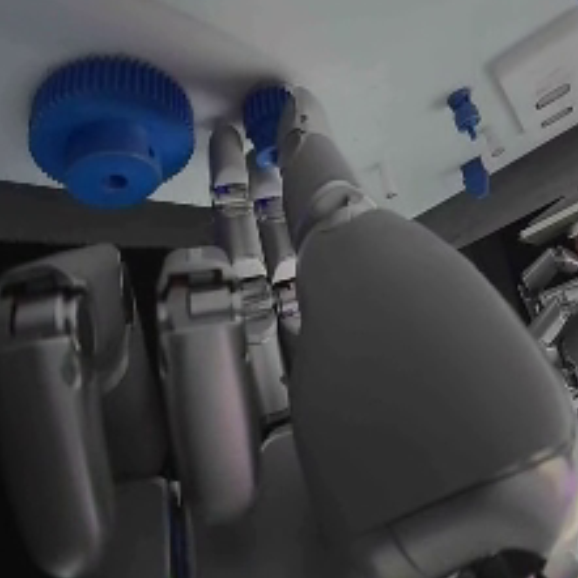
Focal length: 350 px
Seen from the camera, of the spot at column 372, row 3 and the spot at column 529, row 121 the further one is the spot at column 529, row 121.
Seen from the camera, of the spot at column 482, row 163 and the spot at column 197, row 176 the further one is the spot at column 482, row 163.
Seen from the camera, of the spot at column 563, row 87 and the spot at column 545, row 66 the further one is the spot at column 563, row 87.
